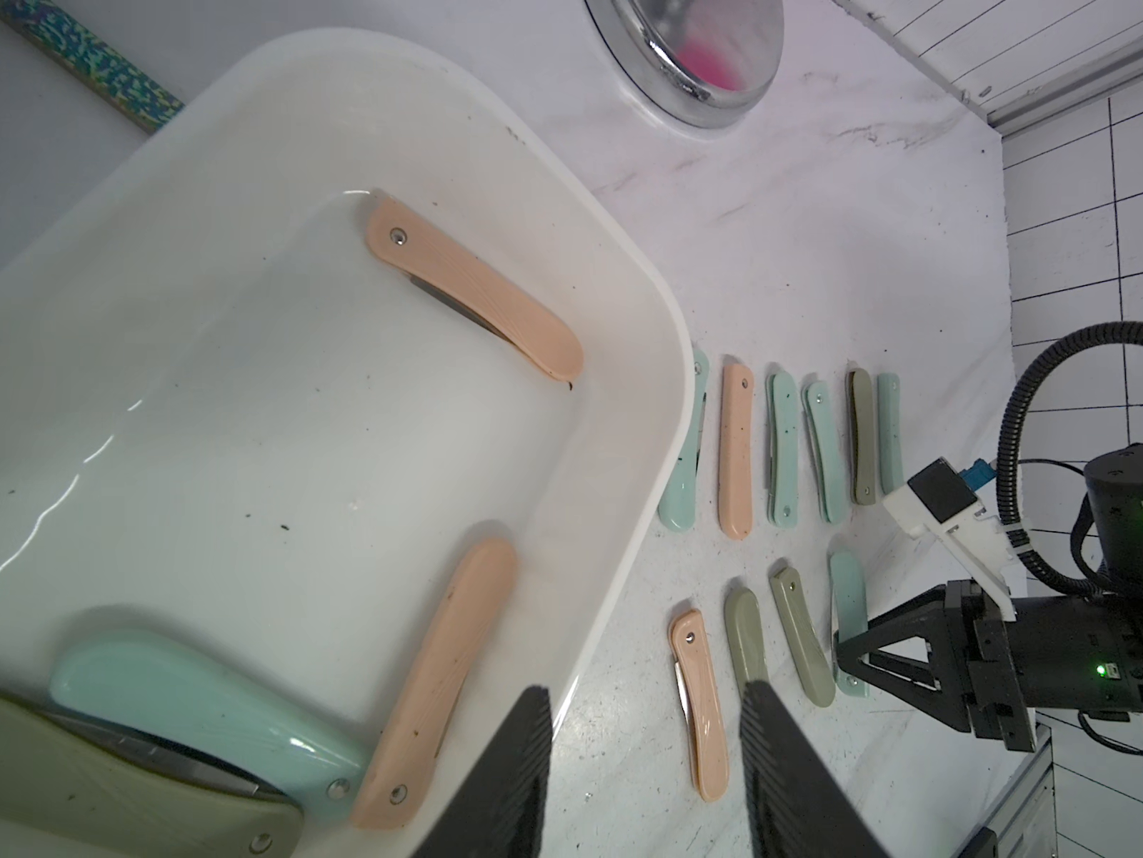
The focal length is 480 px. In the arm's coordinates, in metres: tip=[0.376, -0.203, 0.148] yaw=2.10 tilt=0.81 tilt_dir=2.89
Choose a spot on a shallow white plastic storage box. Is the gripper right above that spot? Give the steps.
Shallow white plastic storage box: at (252, 459)
Where the gripper would land: (450, 588)
Offset right in the image ≈ -0.063 m
Offset up in the image ≈ 0.046 m
Image right, in the arm's axes = (cos(yaw), sin(yaw)) = (cos(2.10), sin(2.10)) = (-0.505, 0.863)
Image up, in the arm's axes = (-sin(yaw), cos(yaw)) = (-0.863, -0.505)
Move = offset right × image right + offset up × image up = -0.063 × (-0.505, 0.863) + 0.046 × (-0.863, -0.505) = (-0.008, -0.078) m
Target = tip + move = (0.376, -0.203) + (-0.008, -0.078) = (0.368, -0.281) m
Length of the move = √((-0.008)² + (-0.078)²) = 0.078 m
Lined up (within 0.02 m)? 0.078 ≥ 0.02, so no
